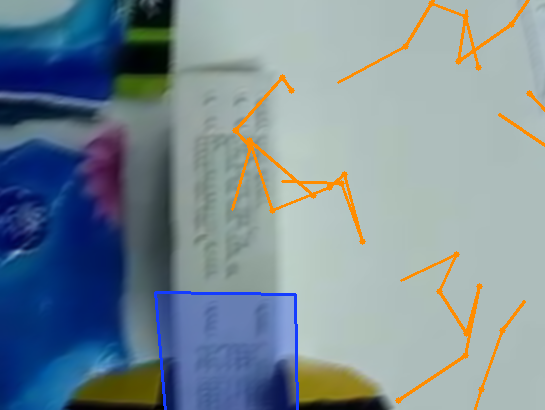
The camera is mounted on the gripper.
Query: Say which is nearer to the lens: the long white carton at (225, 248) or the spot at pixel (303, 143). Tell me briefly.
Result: Going with the long white carton at (225, 248).
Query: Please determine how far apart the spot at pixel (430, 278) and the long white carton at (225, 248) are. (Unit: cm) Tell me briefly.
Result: I'd say 12.8 cm.
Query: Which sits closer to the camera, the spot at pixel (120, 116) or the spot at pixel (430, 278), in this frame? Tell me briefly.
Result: The spot at pixel (120, 116), I think.
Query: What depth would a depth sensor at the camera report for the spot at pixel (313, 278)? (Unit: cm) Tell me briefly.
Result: Roughly 17.6 cm.
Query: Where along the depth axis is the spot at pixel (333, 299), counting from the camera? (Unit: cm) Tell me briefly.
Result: I'd say 17.8 cm.
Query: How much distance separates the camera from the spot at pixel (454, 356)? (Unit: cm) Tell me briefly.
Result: It's about 19.9 cm away.
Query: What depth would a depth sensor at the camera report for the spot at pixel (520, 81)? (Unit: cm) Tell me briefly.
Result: 21.7 cm, roughly.
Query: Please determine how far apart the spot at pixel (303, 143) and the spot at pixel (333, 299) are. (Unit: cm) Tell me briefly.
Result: It's about 7.0 cm.
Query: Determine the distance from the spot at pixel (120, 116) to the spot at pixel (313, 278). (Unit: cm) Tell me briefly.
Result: It's about 10.5 cm.
